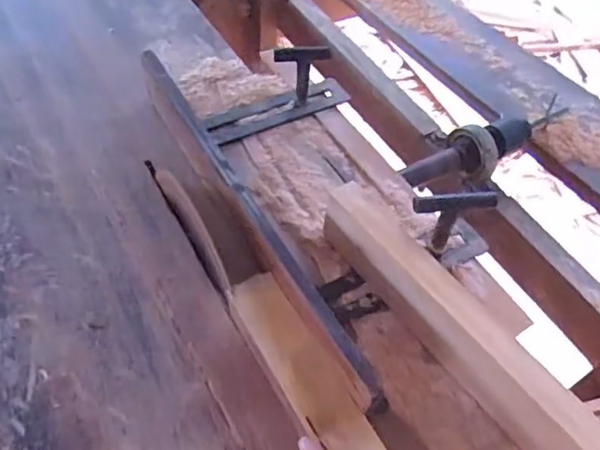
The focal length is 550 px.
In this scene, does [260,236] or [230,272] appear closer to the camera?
[260,236]

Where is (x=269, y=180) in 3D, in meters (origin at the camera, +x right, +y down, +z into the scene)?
(-0.044, -0.063, 0.785)

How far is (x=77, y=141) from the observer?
2.669 ft

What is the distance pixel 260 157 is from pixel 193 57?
0.23 meters

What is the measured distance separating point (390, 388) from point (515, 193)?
4.055 ft

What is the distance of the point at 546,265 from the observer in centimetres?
85.7

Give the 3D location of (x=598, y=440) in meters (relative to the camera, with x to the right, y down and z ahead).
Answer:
(0.276, 0.199, 0.513)

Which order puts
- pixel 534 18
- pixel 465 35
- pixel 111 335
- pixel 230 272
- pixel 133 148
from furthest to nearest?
pixel 534 18 → pixel 465 35 → pixel 133 148 → pixel 230 272 → pixel 111 335

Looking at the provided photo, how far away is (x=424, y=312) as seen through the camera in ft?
2.02

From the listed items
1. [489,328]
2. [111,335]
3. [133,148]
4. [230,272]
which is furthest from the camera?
[133,148]

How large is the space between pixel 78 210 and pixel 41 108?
0.21 metres

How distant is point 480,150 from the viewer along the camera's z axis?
34.67 inches

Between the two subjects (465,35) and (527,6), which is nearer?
(465,35)

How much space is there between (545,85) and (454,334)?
0.68 meters

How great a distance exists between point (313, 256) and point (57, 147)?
411 millimetres

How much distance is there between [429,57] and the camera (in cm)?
113.5

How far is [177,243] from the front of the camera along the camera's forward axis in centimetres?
71.9

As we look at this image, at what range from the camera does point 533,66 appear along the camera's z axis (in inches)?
44.03

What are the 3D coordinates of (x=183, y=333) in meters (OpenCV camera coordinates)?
(-0.136, 0.127, 0.647)

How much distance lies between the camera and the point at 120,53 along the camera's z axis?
912mm

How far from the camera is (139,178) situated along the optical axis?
2.545 feet

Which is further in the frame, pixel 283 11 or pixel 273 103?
pixel 283 11

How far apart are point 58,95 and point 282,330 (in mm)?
538
